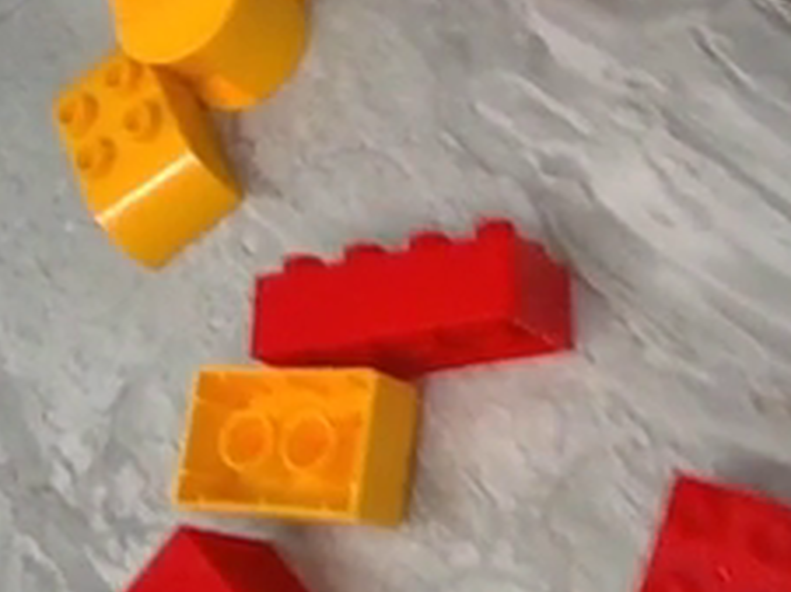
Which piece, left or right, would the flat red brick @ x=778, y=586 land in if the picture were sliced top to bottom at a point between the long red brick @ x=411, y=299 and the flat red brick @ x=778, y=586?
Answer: Right
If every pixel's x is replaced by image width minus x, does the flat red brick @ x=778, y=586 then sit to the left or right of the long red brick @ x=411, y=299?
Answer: Left
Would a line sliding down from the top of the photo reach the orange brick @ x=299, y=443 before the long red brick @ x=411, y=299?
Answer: No
